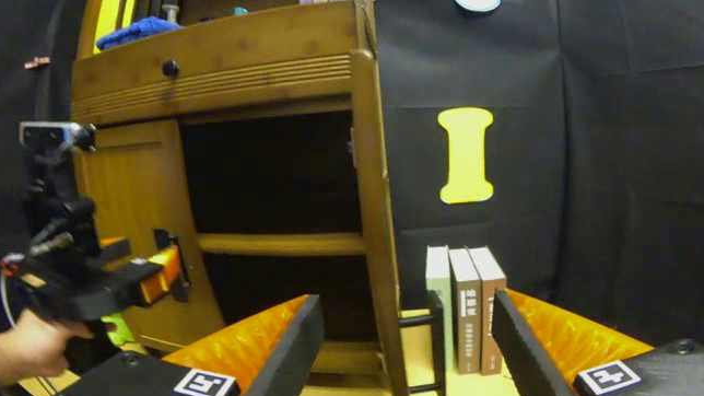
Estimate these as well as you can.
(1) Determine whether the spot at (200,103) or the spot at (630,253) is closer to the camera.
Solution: the spot at (200,103)
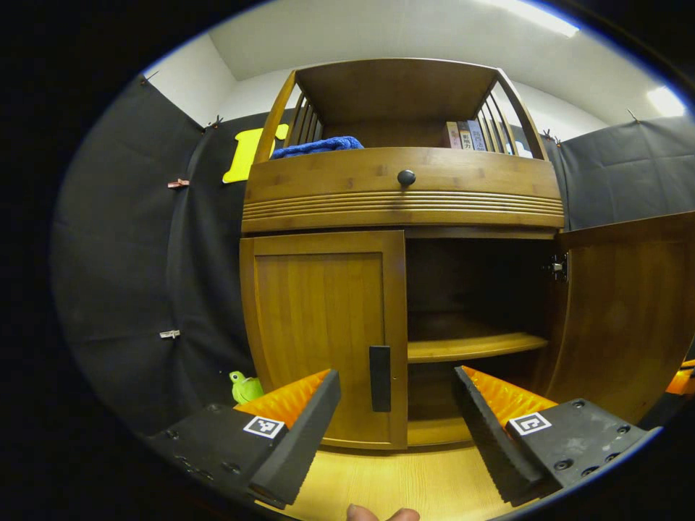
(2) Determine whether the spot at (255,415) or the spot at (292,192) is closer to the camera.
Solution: the spot at (255,415)
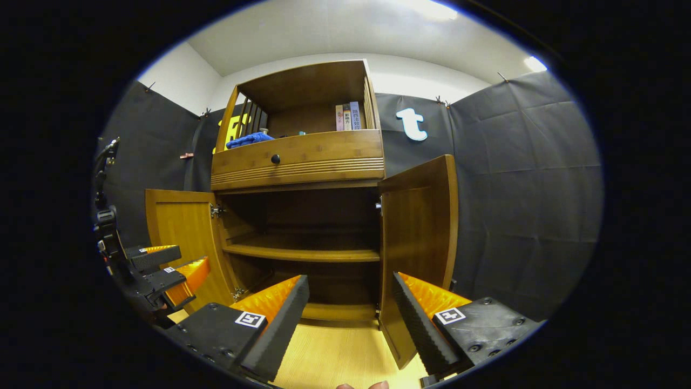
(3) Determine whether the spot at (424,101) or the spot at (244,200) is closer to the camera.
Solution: the spot at (244,200)
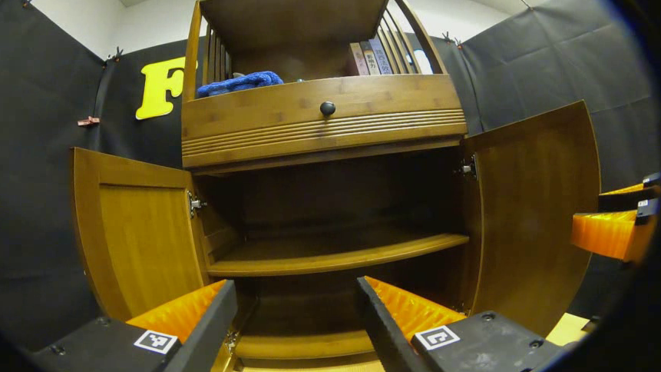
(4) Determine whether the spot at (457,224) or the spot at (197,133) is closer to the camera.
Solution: the spot at (197,133)
